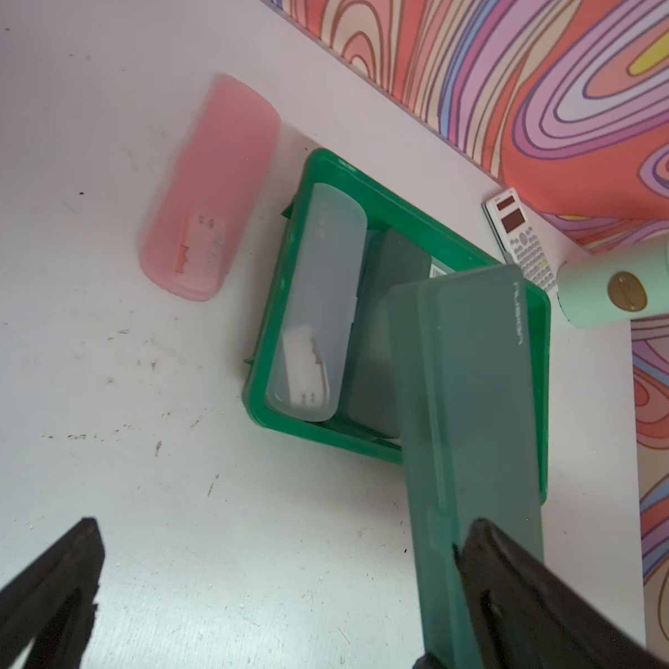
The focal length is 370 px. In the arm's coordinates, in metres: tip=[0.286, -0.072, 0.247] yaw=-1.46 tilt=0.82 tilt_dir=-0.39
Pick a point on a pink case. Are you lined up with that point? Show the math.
Pink case: pixel (208, 196)
Spot straight below the gripper: (147, 460)
Error right in the picture: about 0.035 m
Error up in the picture: about 0.215 m
Picture right, in the arm's axes = (cos(yaw), sin(yaw)) = (cos(-1.46), sin(-1.46)) = (0.111, -0.994)
Picture up, in the arm's axes = (-sin(yaw), cos(yaw)) = (0.994, 0.111)
Move = error right * picture right + error up * picture up = 0.035 * (0.111, -0.994) + 0.215 * (0.994, 0.111) = (0.218, -0.011) m
Goal = tip + move = (0.286, -0.072) + (0.218, -0.011) = (0.504, -0.083) m
Distance to move = sqrt(0.218^2 + (-0.011)^2) = 0.218 m
Lined up (within 0.02 m)? 0.218 >= 0.02, so no
